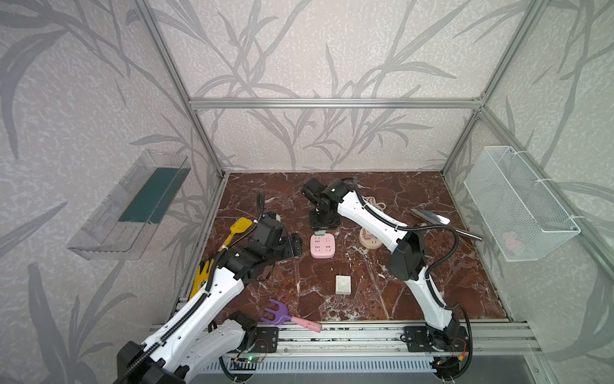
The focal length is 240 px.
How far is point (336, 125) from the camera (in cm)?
107.9
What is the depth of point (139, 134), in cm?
74.0
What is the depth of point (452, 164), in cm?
121.2
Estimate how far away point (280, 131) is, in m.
1.098
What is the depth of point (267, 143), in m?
1.153
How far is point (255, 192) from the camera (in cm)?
115.9
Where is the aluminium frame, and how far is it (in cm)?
(487, 338), 76.9 cm
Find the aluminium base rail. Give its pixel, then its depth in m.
(488, 340), 0.767 m
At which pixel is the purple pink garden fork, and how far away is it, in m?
(281, 317), 0.780 m
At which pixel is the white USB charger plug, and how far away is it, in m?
(342, 284), 0.844 m
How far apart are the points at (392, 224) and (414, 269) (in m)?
0.134
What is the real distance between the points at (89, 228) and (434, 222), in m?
1.157
